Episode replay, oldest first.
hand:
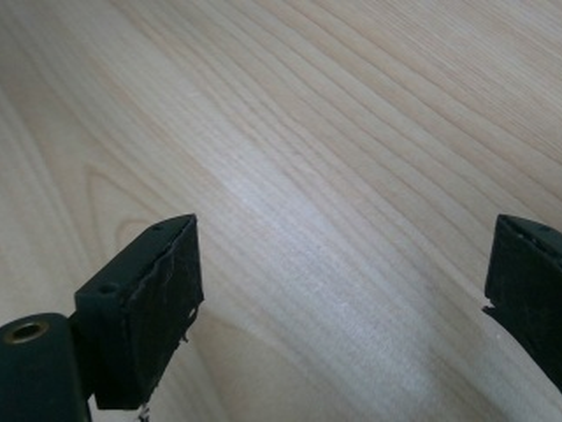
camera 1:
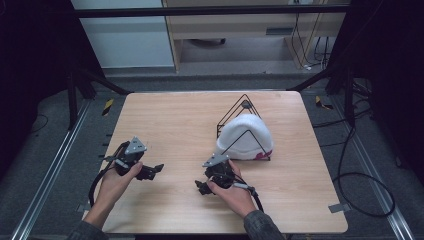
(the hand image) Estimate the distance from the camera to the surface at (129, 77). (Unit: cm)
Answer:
About 17.9 cm from the camera.
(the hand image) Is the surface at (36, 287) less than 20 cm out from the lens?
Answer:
yes
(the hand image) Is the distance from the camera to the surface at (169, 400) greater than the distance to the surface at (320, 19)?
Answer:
no
